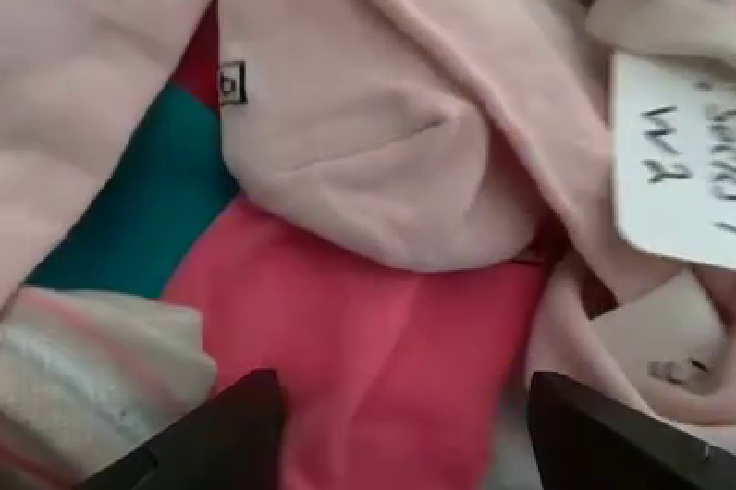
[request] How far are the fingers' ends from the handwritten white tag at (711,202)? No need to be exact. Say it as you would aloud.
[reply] sixty-four millimetres
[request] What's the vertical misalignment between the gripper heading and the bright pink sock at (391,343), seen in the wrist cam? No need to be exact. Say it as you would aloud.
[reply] up: twelve millimetres
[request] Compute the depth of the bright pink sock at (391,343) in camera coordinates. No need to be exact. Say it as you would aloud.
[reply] one hundred six millimetres
